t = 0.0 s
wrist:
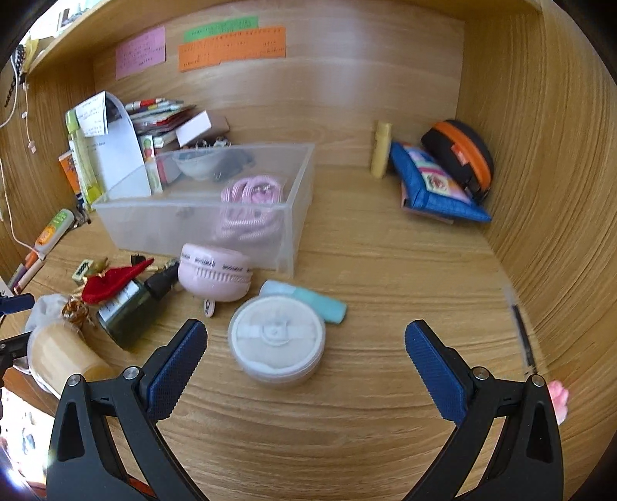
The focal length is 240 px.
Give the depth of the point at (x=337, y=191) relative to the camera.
The distance from the camera to the point at (x=337, y=191) is 0.351 metres.
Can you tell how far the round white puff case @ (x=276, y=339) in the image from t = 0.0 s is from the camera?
The camera's distance to the round white puff case @ (x=276, y=339) in the image from t = 0.0 s comes out to 0.147 metres.
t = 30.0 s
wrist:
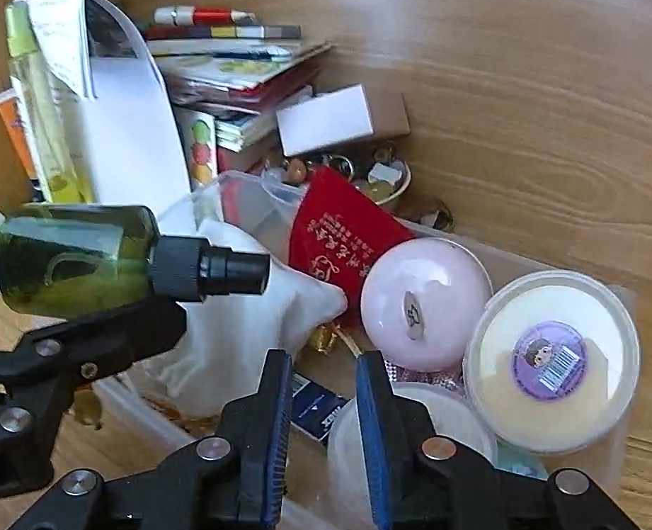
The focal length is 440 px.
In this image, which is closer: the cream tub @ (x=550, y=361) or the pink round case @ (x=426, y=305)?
Between the cream tub @ (x=550, y=361) and the pink round case @ (x=426, y=305), the lens is nearest to the cream tub.
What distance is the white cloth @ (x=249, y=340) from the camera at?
Seen from the camera, the white cloth @ (x=249, y=340) lies at a depth of 0.210 metres.
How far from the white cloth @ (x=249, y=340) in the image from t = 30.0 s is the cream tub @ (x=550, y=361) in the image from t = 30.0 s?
Straight-line distance, the cream tub @ (x=550, y=361) in the image from t = 30.0 s to the white cloth @ (x=249, y=340) in the image from t = 30.0 s: 0.137 metres.
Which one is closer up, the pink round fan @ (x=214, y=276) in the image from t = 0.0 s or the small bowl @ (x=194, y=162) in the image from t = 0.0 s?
Out of the pink round fan @ (x=214, y=276) in the image from t = 0.0 s and the small bowl @ (x=194, y=162) in the image from t = 0.0 s, closest to the camera is the pink round fan.
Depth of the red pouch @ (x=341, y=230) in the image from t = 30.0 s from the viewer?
The red pouch @ (x=341, y=230) in the image from t = 30.0 s sits 0.233 metres from the camera.
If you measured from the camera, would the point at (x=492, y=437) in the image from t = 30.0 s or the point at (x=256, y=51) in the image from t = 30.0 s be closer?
For the point at (x=492, y=437) in the image from t = 30.0 s versus the point at (x=256, y=51) in the image from t = 30.0 s, closer to the camera is the point at (x=492, y=437) in the image from t = 30.0 s.
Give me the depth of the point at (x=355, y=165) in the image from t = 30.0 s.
The estimated depth of the point at (x=355, y=165) in the image from t = 30.0 s from the camera is 0.301 metres.
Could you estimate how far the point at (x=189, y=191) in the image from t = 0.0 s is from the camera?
The camera sees the point at (x=189, y=191) in the image from t = 0.0 s at a depth of 0.354 metres.
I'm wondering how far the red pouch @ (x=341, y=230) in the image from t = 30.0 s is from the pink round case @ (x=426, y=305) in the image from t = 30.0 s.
As the crow flies, the pink round case @ (x=426, y=305) in the image from t = 30.0 s to the red pouch @ (x=341, y=230) in the image from t = 30.0 s is 0.074 metres.
